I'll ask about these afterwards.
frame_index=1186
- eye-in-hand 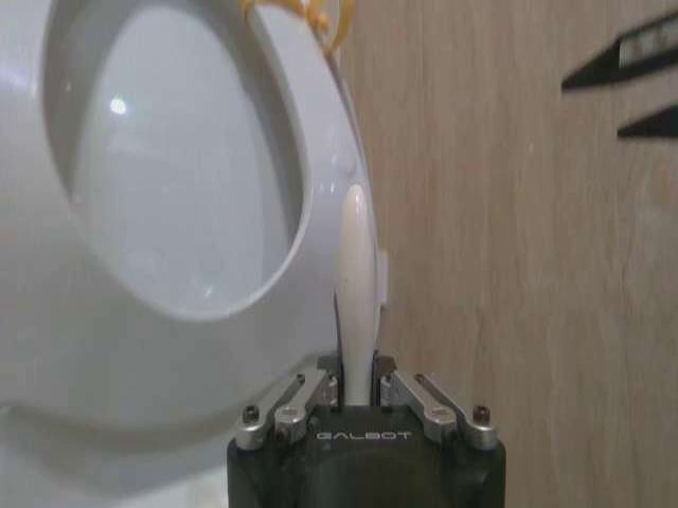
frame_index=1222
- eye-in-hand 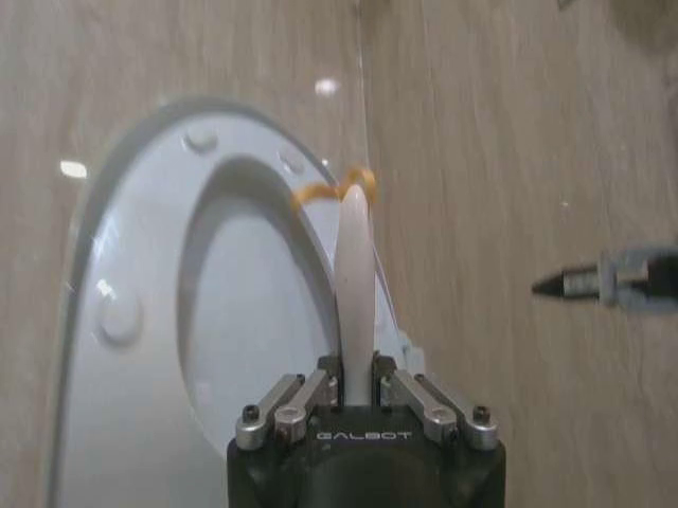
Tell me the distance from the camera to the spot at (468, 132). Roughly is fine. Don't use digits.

seven hundred fifty millimetres

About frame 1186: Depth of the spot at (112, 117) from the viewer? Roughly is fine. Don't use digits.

two hundred ninety-nine millimetres

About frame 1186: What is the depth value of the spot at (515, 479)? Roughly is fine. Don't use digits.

five hundred ten millimetres

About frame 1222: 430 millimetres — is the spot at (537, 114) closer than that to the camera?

no

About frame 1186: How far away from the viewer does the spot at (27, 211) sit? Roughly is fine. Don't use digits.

one hundred ninety-eight millimetres

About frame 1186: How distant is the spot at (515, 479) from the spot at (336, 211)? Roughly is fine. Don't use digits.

four hundred twenty-four millimetres

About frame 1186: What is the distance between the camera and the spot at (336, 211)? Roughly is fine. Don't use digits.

three hundred forty-seven millimetres

